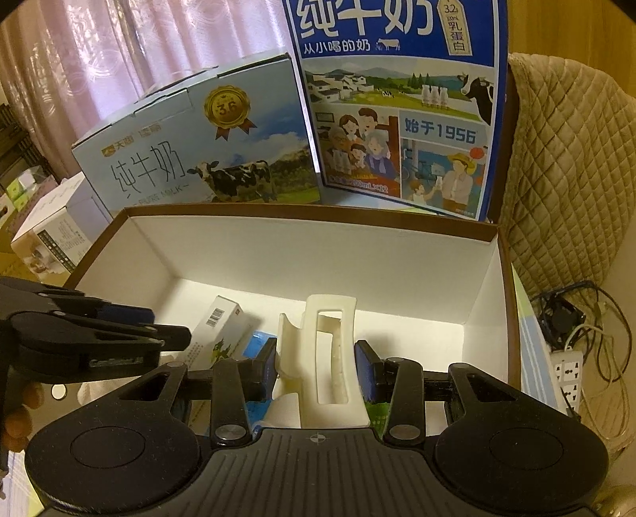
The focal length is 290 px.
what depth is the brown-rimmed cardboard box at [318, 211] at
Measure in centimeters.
Roughly 20 centimeters.
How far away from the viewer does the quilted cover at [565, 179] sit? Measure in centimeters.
Roughly 32 centimeters.
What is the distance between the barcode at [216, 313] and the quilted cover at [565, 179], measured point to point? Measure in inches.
Roughly 20 inches.
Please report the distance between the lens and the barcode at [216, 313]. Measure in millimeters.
Roughly 250 millimeters.
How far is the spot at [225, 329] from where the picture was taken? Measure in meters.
Roughly 0.24 meters.
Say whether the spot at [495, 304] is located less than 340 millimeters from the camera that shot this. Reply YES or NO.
YES.
